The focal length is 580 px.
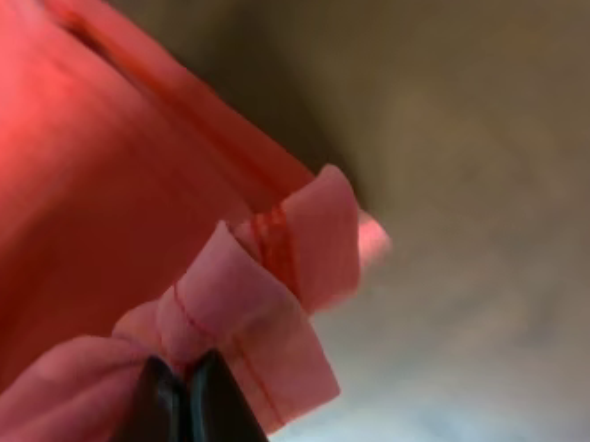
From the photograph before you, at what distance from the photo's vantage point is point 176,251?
0.24m

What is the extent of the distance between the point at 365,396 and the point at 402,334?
2.9cm

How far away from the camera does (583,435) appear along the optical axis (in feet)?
0.79

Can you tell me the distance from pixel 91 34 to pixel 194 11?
1.88 inches

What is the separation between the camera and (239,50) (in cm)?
23.7

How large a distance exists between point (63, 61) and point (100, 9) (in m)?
0.03

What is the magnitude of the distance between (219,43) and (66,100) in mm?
73

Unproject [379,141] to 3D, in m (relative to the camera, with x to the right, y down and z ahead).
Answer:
(0.032, -0.032, 0.236)

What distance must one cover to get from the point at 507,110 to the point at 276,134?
87mm

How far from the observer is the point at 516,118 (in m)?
0.23

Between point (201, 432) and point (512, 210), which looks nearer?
point (201, 432)

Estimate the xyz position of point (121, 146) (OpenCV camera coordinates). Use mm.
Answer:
(-75, -32, 242)

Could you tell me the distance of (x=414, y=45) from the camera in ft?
0.77

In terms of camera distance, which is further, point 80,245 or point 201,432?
point 80,245

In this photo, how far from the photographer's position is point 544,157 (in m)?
0.23

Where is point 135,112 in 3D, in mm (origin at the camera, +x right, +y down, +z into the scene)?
(-69, -47, 241)

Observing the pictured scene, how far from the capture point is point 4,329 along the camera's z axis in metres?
0.25

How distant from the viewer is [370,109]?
0.774 feet

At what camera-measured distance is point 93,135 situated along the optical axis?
0.795ft

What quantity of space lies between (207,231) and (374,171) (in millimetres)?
72
